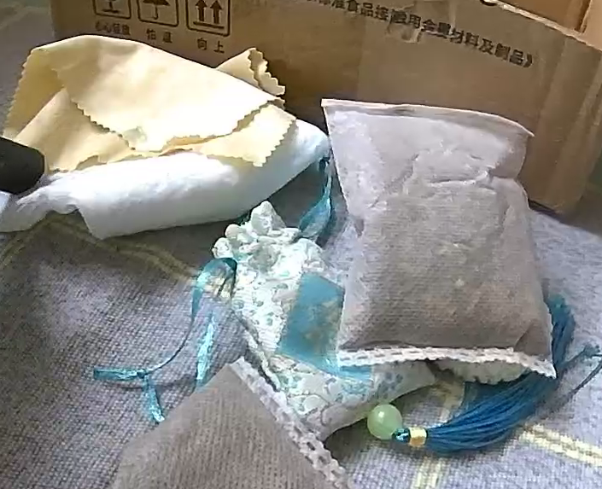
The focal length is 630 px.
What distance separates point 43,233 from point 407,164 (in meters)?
0.13

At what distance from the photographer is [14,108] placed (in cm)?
24.9

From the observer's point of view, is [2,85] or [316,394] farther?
[2,85]

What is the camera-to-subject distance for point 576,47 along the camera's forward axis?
0.21 metres

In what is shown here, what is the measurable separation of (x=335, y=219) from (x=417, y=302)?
6.7 centimetres

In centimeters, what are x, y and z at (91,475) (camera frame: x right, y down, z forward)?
(-5.3, 5.8, 14.9)

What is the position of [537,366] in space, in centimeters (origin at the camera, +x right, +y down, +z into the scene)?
(7.1, 3.3, 17.9)

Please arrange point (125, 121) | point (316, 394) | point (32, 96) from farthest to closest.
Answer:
point (32, 96), point (125, 121), point (316, 394)

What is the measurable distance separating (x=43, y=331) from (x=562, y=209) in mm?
203

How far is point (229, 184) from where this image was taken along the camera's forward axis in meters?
0.21

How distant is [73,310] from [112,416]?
4.2 cm

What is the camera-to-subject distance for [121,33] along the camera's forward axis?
0.916 feet

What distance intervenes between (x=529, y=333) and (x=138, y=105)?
0.16 metres

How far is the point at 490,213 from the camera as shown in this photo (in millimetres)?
184

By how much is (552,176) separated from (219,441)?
0.568 ft

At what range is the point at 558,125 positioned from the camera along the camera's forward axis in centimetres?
22.8

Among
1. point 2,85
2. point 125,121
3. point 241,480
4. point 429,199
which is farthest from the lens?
point 2,85

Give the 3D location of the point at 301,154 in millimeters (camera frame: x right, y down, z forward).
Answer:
(0, -34, 234)

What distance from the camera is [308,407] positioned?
0.16 metres

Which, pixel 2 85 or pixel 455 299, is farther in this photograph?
pixel 2 85

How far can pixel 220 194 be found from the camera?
21.4 cm

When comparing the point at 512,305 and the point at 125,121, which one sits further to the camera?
the point at 125,121

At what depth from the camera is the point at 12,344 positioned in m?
0.18
